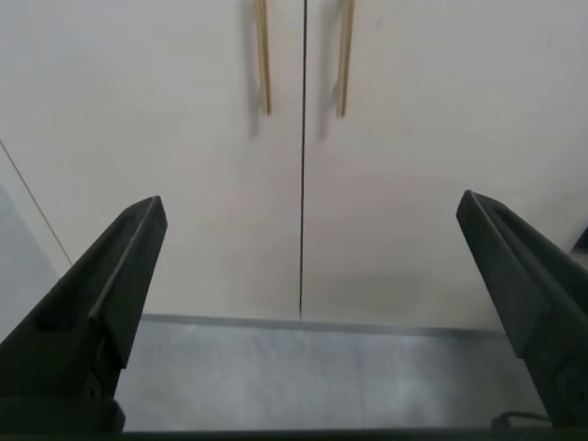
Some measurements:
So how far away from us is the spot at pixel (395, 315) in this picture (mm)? The spot at pixel (395, 315) sits about 709 millimetres away.
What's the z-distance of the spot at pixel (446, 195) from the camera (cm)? About 52.2 centimetres.
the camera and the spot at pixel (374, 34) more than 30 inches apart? No.
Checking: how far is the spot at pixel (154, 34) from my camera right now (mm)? I'd estimate 389 millimetres.
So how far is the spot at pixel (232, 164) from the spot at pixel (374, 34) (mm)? About 216 millimetres apart.
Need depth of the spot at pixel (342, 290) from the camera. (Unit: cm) 66.2 centimetres.
